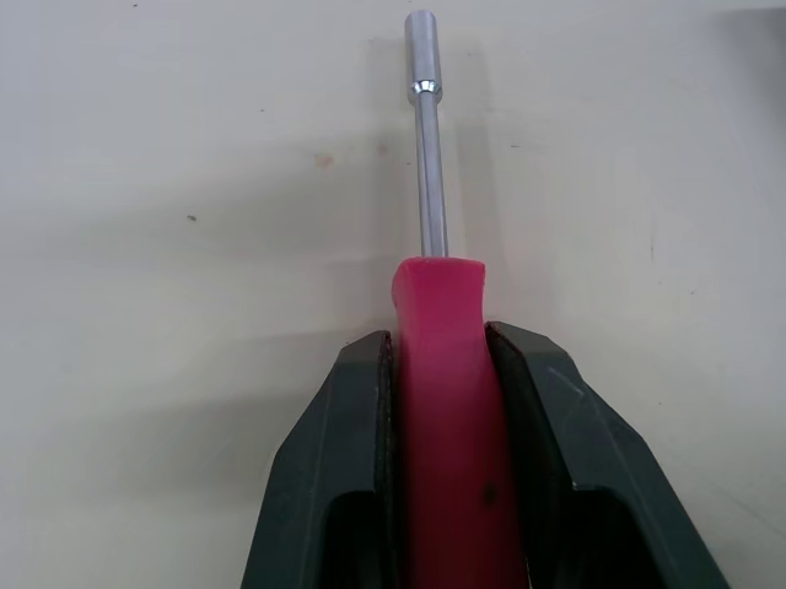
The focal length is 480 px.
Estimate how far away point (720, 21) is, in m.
0.146
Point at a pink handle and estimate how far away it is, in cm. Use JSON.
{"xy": [442, 430], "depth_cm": 7.8}
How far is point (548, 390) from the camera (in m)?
0.070
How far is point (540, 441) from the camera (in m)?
0.066
